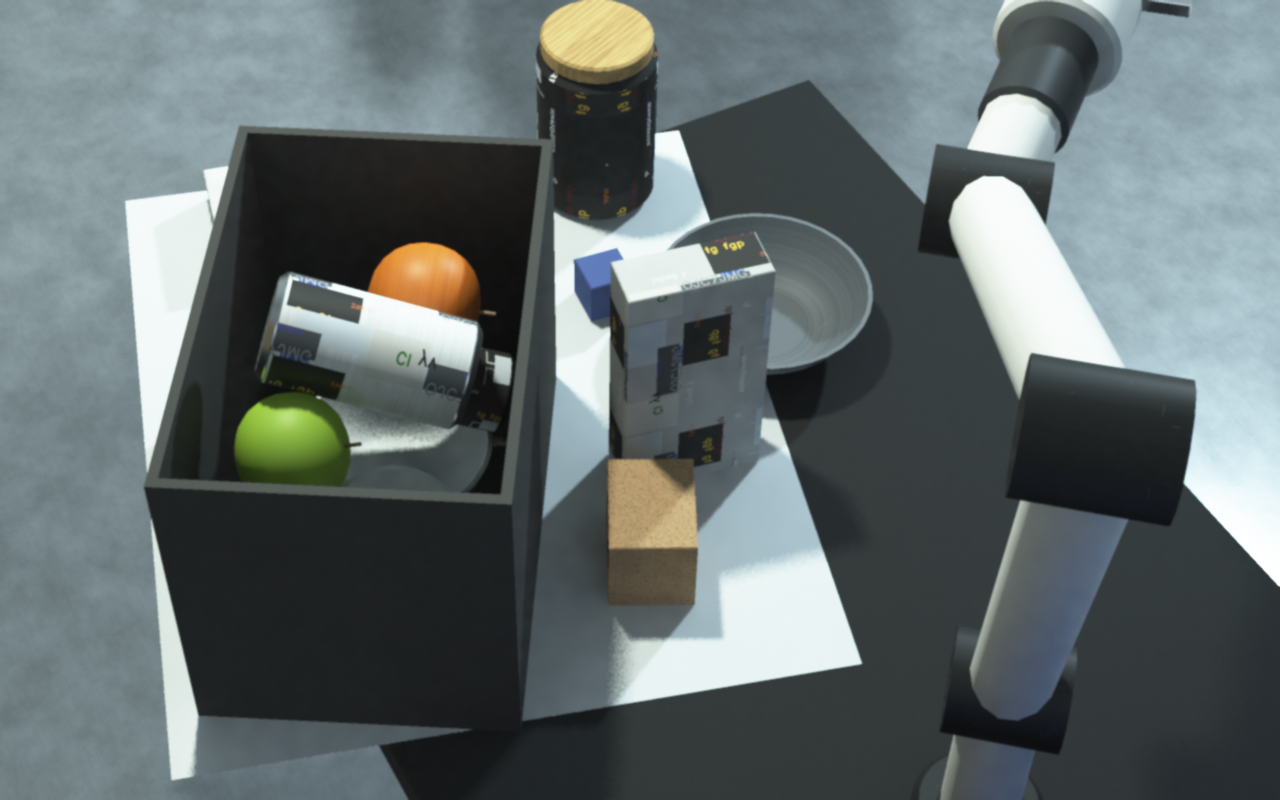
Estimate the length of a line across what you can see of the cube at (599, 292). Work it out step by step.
True span: about 4.8 cm
Edges: (599, 253), (599, 319)
Apparent span = 319 - 253 = 66 px
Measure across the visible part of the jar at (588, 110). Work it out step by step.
True span: about 8.6 cm
Edges: (537, 110), (655, 110)
Apparent span = 655 - 537 = 118 px
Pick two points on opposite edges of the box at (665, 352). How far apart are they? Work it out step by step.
True span: about 10.3 cm
Edges: (610, 352), (767, 354)
Apparent span = sqrt((767 - 610)^2 + (354 - 352)^2) = 157 px
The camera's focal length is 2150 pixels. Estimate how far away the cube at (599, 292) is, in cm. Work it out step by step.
Distance from the camera = focal length * true span / apparent span = 2150 * 4.8 / 66 = 156.4 cm
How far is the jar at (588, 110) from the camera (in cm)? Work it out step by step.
Distance from the camera = focal length * true span / apparent span = 2150 * 8.6 / 118 = 156.7 cm
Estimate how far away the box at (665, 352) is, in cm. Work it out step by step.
Distance from the camera = focal length * true span / apparent span = 2150 * 10.3 / 157 = 141.1 cm
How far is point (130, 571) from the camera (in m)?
2.278
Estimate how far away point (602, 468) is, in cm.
146.9
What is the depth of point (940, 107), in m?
2.814
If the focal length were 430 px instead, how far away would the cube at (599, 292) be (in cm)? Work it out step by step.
Distance from the camera = focal length * true span / apparent span = 430 * 4.8 / 66 = 31.3 cm
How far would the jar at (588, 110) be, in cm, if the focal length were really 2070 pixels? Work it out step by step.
Distance from the camera = focal length * true span / apparent span = 2070 * 8.6 / 118 = 150.9 cm
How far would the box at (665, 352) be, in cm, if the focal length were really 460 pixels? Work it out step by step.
Distance from the camera = focal length * true span / apparent span = 460 * 10.3 / 157 = 30.2 cm
